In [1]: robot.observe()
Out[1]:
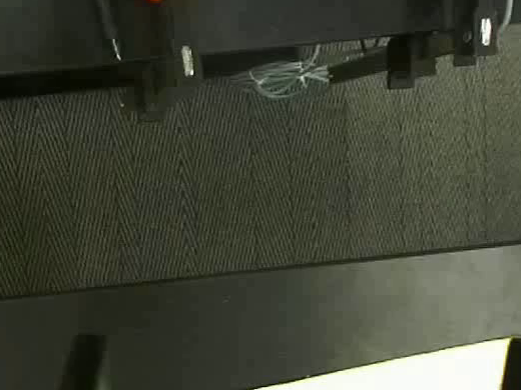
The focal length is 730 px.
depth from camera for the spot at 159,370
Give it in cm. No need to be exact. 60 centimetres
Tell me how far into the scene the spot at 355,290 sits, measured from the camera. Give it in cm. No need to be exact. 65 centimetres
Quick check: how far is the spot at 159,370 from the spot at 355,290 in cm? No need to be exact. 19 centimetres
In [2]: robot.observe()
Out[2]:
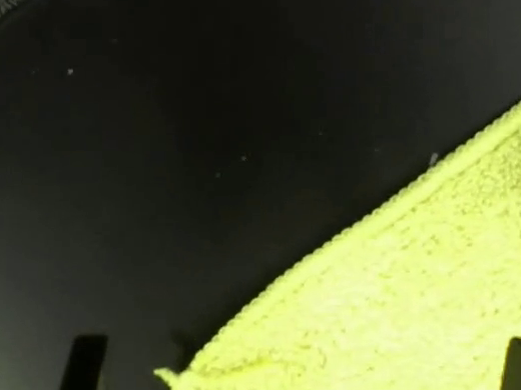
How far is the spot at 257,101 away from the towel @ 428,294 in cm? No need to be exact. 8 centimetres
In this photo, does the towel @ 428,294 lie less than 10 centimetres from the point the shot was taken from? no
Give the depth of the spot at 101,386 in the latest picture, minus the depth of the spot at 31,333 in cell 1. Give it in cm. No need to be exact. -43 centimetres
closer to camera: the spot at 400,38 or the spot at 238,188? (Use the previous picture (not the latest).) the spot at 400,38
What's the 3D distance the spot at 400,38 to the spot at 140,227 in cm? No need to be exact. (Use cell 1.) 81 centimetres
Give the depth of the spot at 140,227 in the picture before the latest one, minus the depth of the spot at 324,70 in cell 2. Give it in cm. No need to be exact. 114 centimetres
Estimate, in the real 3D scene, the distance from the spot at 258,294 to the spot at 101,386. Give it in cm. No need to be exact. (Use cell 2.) 9 centimetres
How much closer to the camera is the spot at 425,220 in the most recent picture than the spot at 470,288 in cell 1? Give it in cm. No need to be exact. 47 centimetres
